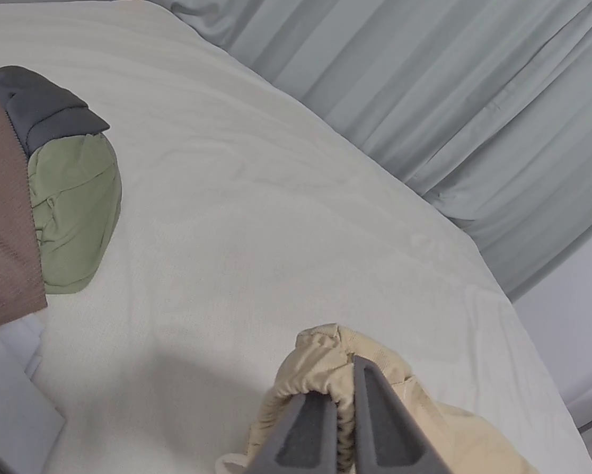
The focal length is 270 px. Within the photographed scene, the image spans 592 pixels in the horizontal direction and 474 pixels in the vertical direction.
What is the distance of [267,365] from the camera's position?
0.24m

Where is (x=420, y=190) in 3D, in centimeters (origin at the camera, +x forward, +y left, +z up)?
(122.9, -59.9, 22.5)

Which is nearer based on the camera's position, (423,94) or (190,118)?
(190,118)

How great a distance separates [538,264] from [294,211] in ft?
6.36

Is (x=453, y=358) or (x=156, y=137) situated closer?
(x=156, y=137)

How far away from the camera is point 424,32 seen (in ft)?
2.65

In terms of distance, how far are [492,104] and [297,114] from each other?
85.1 centimetres

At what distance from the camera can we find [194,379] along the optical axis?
19.6cm

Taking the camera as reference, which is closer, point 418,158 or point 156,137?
point 156,137

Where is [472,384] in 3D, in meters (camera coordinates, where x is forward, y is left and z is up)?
(0.381, -0.292, -0.260)

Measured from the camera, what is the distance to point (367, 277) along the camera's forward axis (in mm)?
434

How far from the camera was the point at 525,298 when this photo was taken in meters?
1.55

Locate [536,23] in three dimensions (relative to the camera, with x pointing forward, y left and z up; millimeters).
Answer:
(672, -980, 904)

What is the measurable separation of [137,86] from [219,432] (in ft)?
1.60

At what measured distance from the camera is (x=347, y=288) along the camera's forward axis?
15.15 inches

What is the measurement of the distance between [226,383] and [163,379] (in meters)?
0.05

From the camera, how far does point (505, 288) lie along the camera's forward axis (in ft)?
5.21

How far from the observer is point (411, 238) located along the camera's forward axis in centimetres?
70.4

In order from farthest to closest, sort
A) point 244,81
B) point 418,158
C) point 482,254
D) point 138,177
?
1. point 482,254
2. point 418,158
3. point 244,81
4. point 138,177

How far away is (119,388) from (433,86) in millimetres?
1261

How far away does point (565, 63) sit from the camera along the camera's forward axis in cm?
71.0

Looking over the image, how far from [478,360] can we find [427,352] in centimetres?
19.0

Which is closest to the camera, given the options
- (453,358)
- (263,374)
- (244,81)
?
(263,374)
